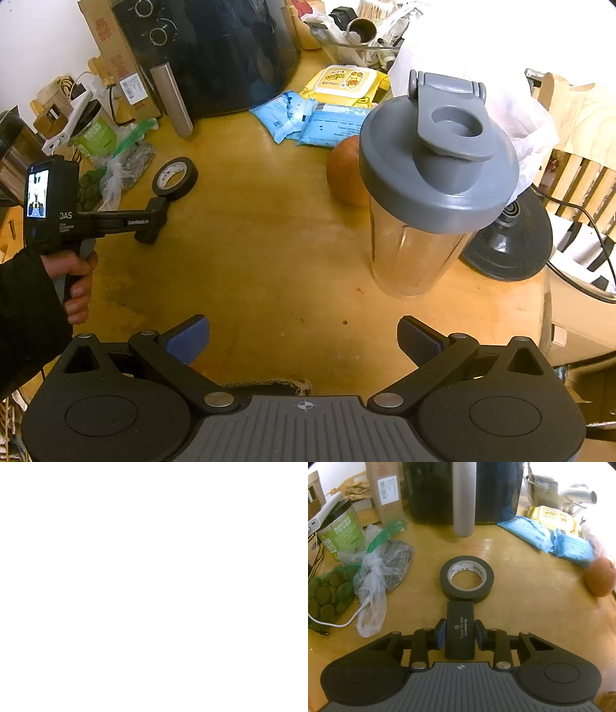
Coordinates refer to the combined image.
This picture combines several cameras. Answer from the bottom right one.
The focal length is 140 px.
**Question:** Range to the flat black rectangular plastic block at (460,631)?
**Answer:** Approximately 135 millimetres

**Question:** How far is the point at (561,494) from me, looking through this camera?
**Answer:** Approximately 221 millimetres

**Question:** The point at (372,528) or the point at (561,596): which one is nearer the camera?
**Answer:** The point at (561,596)

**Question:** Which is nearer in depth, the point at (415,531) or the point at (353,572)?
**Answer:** The point at (353,572)

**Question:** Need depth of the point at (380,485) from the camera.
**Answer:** Approximately 190 millimetres

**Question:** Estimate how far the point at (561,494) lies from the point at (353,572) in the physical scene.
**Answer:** Approximately 464 millimetres

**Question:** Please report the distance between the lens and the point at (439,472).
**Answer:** Approximately 173 millimetres

